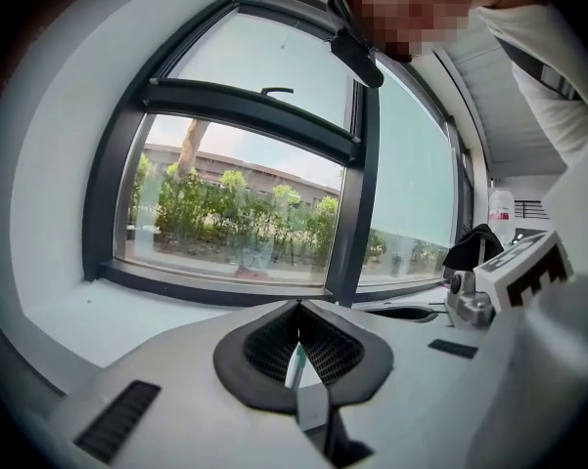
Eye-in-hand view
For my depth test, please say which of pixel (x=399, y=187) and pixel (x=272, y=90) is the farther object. pixel (x=399, y=187)
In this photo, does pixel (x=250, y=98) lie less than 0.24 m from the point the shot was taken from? No.
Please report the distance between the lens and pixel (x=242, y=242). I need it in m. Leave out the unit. 0.516
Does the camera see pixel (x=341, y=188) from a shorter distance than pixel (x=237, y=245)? No.
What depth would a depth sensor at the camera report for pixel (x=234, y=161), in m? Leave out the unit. 0.467
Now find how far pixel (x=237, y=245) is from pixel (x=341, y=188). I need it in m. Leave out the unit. 0.486
